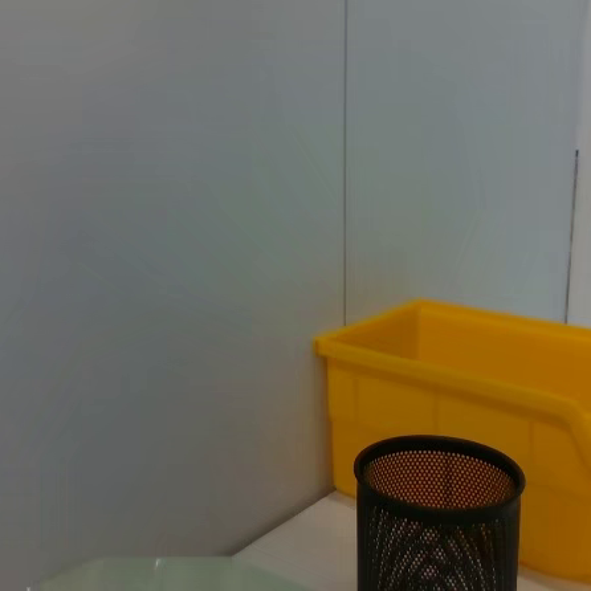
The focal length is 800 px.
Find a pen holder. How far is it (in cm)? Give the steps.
Position in the image: (441, 517)
Endpoints: (357, 512), (520, 512)
Apparent span = 520 - 357 = 163 px
Actual span ~ 7.6 cm
Distance from the camera = focal length * actual span / apparent span = 800 * 7.6 / 163 = 37.3 cm
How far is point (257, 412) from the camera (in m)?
0.53
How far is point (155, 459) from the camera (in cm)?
46.9
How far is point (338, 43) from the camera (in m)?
0.54
